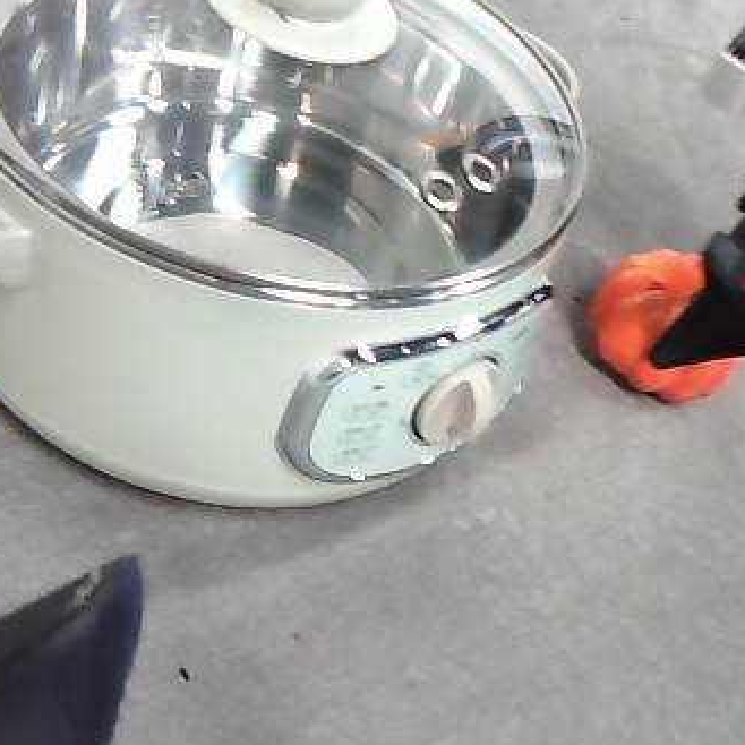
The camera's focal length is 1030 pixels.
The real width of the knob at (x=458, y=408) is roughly 4 cm.
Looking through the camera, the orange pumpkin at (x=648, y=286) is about 52 cm away.
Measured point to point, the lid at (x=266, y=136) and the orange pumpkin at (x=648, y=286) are 20 cm apart.
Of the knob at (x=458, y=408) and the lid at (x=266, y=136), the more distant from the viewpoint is the lid.
